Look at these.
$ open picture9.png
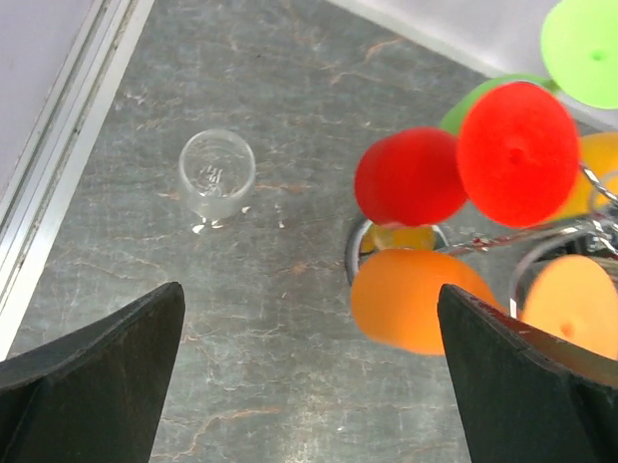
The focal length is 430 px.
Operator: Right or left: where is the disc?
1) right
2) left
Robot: 1
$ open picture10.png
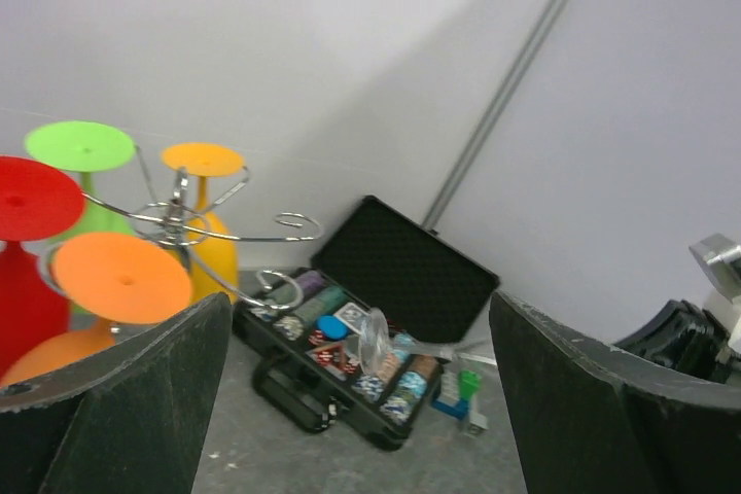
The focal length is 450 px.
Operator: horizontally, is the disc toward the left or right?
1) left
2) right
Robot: 1
